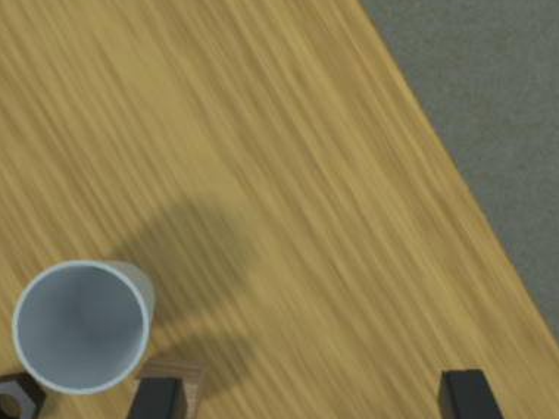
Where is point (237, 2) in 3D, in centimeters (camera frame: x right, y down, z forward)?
(-3.0, -15.2, 42.4)

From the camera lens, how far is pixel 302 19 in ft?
1.392

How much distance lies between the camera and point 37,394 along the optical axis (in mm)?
430

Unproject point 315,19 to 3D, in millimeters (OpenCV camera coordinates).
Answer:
(27, -140, 424)

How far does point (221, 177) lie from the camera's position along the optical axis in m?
0.431

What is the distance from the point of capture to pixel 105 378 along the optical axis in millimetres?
370

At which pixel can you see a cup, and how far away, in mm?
(83,324), 429 mm

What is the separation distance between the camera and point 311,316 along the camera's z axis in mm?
437

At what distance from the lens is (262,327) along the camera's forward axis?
43.8 centimetres

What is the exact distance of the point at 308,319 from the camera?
438 millimetres

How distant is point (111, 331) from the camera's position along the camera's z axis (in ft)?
1.423
